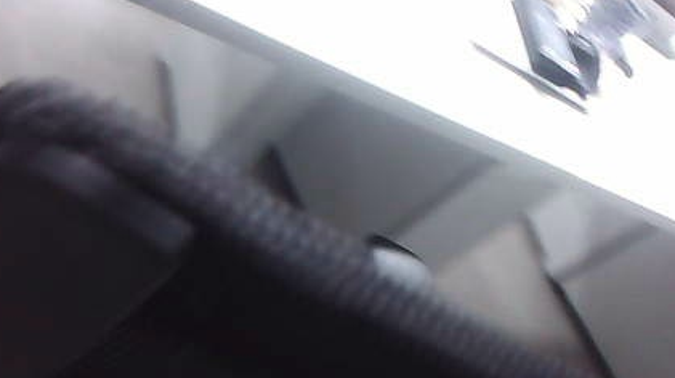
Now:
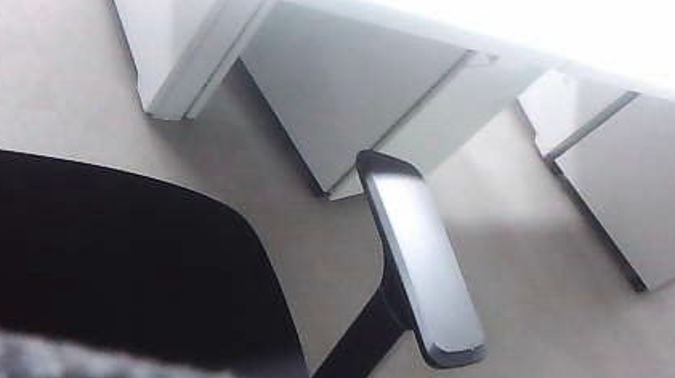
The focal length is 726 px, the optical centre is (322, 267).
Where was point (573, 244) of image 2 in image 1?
[567, 362]
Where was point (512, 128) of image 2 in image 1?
[522, 245]
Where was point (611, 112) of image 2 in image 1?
[623, 247]
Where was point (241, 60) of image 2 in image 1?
[275, 148]
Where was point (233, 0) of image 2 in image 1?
[279, 87]
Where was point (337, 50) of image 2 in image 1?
[364, 147]
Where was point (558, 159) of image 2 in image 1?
[564, 282]
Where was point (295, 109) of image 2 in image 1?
[318, 196]
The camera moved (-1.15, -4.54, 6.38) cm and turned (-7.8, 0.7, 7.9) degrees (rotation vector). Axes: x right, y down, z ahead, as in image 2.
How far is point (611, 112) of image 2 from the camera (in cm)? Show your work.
In image 1: (623, 247)
Lens distortion: small
Corrected for the turn = (623, 247) rotated by (7.8, -0.7, -7.9) degrees = (605, 106)
Disparity in x = 605 - 611 = -6 px, too small to triangulate
Depth: about 252.5 cm
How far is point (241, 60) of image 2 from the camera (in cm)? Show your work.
In image 1: (275, 148)
Lens distortion: small
Corrected for the turn = (275, 148) rotated by (7.8, -0.7, -7.9) degrees = (241, 52)
Disparity in y = 52 - 60 = -8 px, too small to triangulate
Depth: about 177.9 cm
